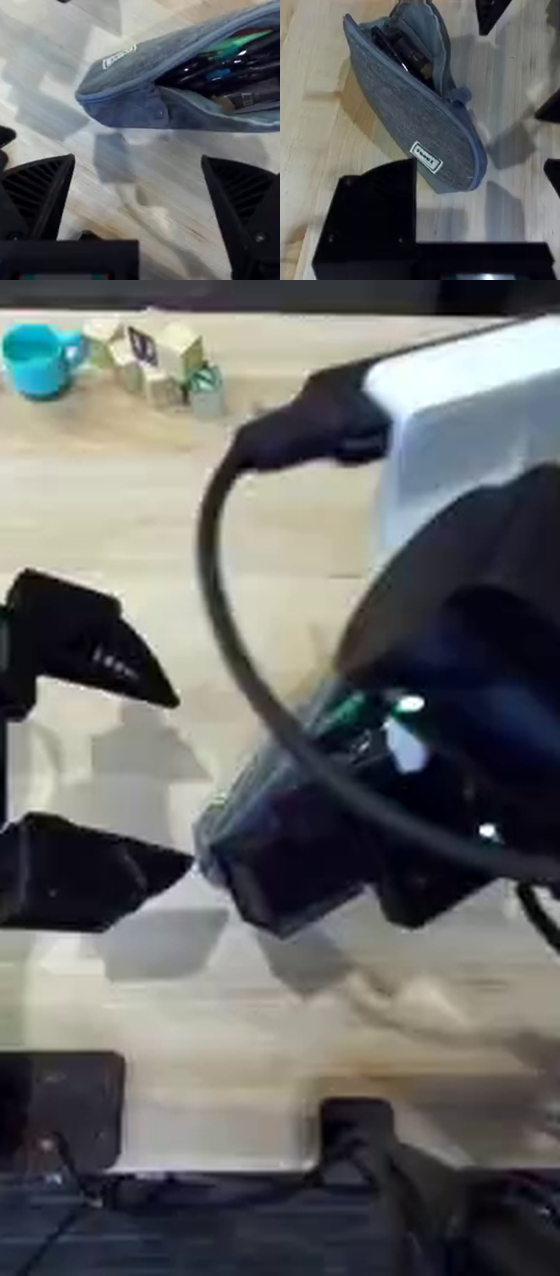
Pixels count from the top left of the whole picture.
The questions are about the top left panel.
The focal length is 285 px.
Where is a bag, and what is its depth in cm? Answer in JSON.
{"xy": [208, 74], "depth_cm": 26.4}
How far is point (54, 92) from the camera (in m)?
0.334
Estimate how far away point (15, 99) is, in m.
0.343
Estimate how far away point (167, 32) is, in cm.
30.4
